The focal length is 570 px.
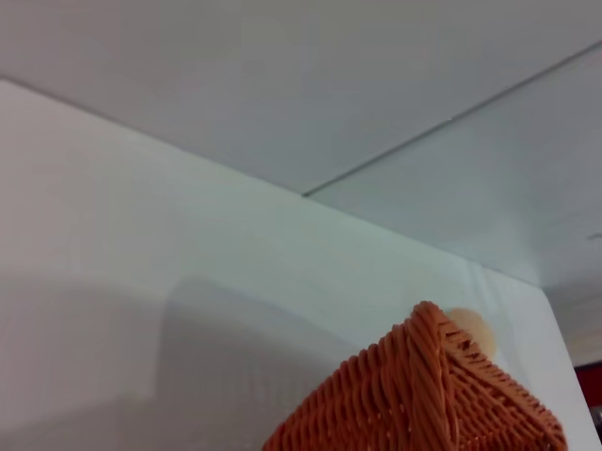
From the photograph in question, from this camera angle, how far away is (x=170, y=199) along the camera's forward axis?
1.056ft

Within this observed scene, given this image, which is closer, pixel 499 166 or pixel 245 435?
pixel 245 435

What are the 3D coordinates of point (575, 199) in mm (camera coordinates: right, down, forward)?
(277, -28, 572)

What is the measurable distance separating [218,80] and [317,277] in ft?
0.54

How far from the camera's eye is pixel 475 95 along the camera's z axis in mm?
364

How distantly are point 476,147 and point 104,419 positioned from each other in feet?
1.04

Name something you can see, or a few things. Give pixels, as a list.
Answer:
- pastry [470, 331]
- orange basket [423, 396]

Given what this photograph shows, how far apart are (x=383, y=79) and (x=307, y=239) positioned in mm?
135

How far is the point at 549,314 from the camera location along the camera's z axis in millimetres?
855

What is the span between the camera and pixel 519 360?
0.67m

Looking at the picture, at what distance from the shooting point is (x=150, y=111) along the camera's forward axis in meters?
0.31

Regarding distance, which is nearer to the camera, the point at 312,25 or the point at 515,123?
the point at 312,25

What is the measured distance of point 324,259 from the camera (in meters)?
0.42

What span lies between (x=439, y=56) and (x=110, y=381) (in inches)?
9.39

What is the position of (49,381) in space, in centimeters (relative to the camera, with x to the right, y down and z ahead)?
(-9.6, 6.0, 22.7)

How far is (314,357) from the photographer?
1.203 ft

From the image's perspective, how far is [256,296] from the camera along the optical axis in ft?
1.13
